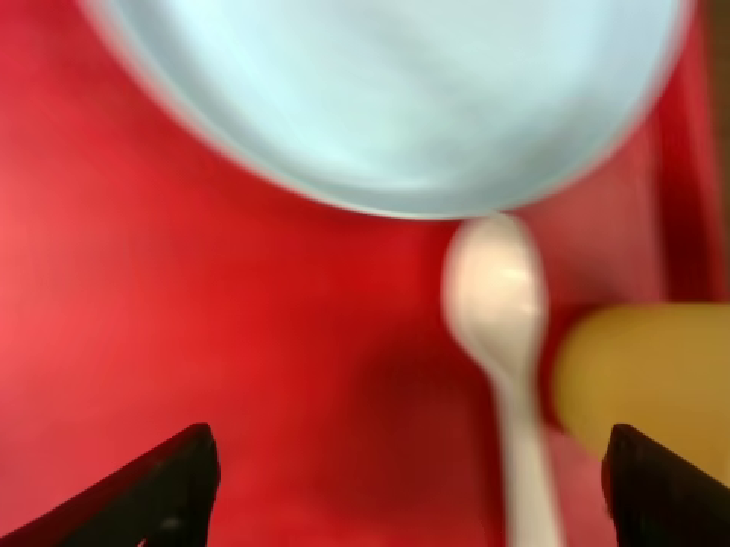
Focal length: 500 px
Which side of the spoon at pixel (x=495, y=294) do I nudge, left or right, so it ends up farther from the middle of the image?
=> left
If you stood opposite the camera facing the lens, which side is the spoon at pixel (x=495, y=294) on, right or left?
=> left
